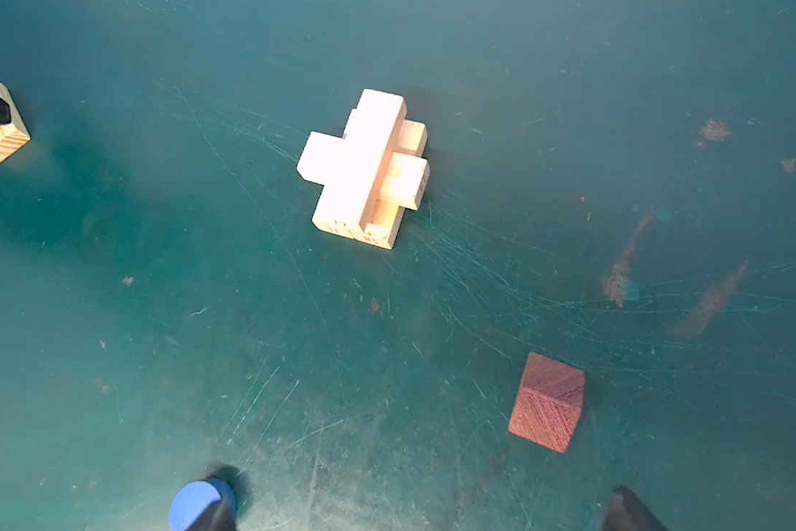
Question: Relative to the wood block tower, is the gripper on the right or the left in this photo?
Answer: right

Question: Tell me: does a rightward step of the gripper take it away from the tan bar? (yes/no)
Answer: yes

Question: Centring the dark reddish-brown cube @ (546, 401) horizontally in the frame: does it need to travel right or left?
Answer: left

Question: On the screen, to get to the tan bar, which vertical direction does the dark reddish-brown cube @ (546, 401) need to take?
Answer: up

Question: Using the dark reddish-brown cube @ (546, 401) as the origin, is the wood block tower up or down along the image's vertical axis?
Answer: up

Question: To reach the tan bar, which is stationary, would the dark reddish-brown cube @ (546, 401) move closer to the camera or farther from the camera?
Answer: farther

